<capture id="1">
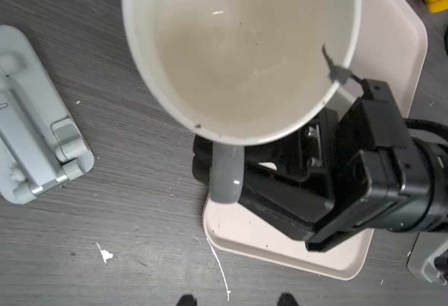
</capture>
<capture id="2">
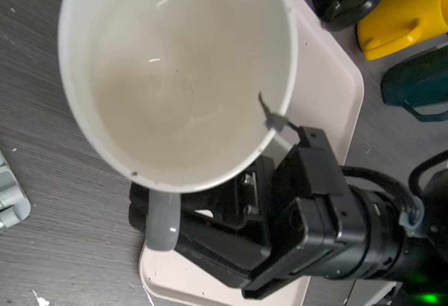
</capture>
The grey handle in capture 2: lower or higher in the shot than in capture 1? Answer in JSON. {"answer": "lower"}
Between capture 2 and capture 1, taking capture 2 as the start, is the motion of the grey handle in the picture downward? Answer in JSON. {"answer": "no"}
